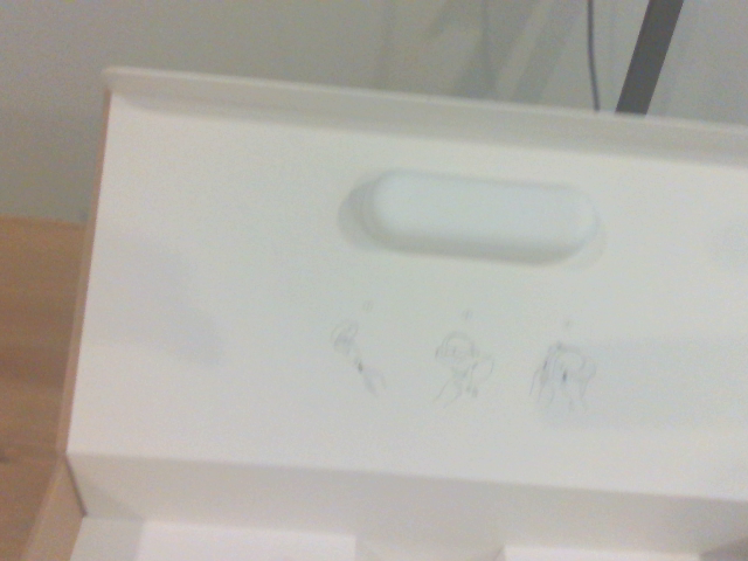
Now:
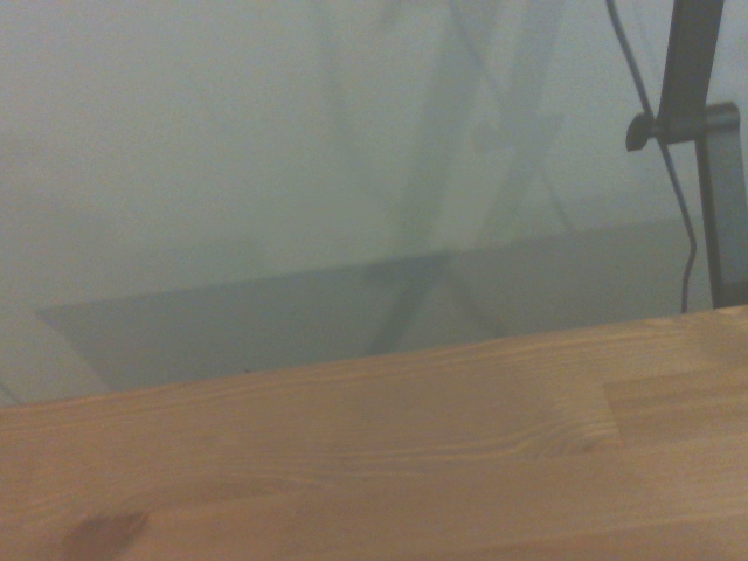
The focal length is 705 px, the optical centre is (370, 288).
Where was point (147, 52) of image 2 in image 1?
[243, 29]
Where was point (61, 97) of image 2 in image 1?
[167, 47]
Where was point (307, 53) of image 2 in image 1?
[360, 61]
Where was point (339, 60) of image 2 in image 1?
[381, 72]
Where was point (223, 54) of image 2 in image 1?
[298, 46]
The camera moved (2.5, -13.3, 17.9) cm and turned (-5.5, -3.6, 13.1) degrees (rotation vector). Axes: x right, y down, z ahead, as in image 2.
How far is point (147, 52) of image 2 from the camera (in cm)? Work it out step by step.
Same point in image 1: (243, 29)
Lens distortion: small
Without the rotation = (243, 29) rotated by (5.5, 3.6, -13.1) degrees = (219, -14)
Disparity in x = 219 - 147 = 72 px
Pixels from centre = 219 - 370 = -151 px
Depth = (focal length * move right - pixels from centre * move ahead) / disparity = (705 * 2.5 - (-151) * 17.9) / 72 = (1762.5 - (-2702.9)) / 72 = 4465.4 / 72 = 62.0 cm
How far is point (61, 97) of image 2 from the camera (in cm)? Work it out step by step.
Same point in image 1: (167, 47)
Lens distortion: small
Without the rotation = (167, 47) rotated by (5.5, 3.6, -13.1) degrees = (150, 24)
Disparity in x = 150 - 61 = 89 px
Pixels from centre = 150 - 370 = -220 px
Depth = (focal length * move right - pixels from centre * move ahead) / disparity = (705 * 2.5 - (-220) * 17.9) / 89 = (1762.5 - (-3938)) / 89 = 5700.5 / 89 = 64.1 cm
